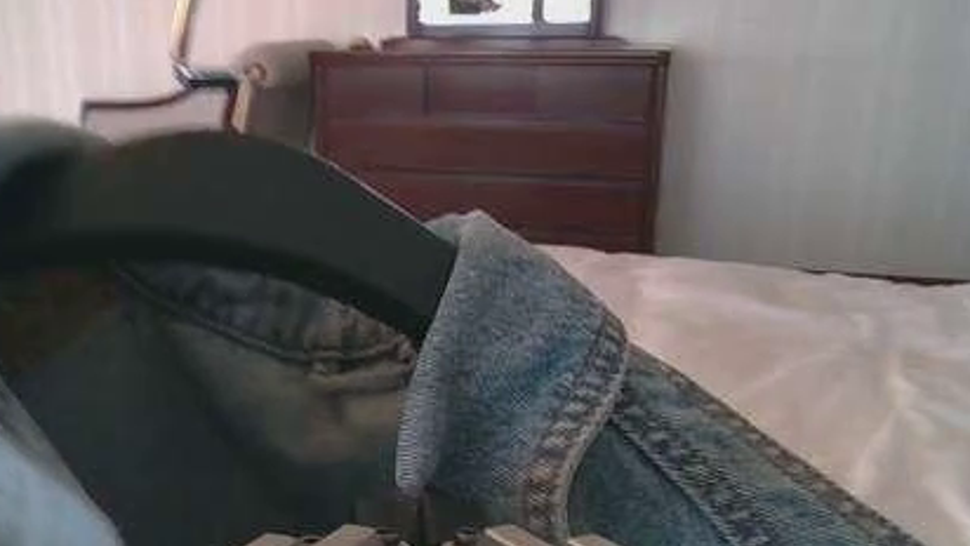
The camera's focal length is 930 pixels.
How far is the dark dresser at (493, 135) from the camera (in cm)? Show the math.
Real span ≈ 114.1 cm
Endpoints: (315, 120), (660, 149)
Span in the image = √((660 - 315)² + (149 - 120)²) = 346 px
Distance = focal length × real span / span in the image = 930 × 114.1 / 346 = 306.7 cm
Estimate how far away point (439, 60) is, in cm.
299.5
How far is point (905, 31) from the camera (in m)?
2.99
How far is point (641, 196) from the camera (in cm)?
293.9
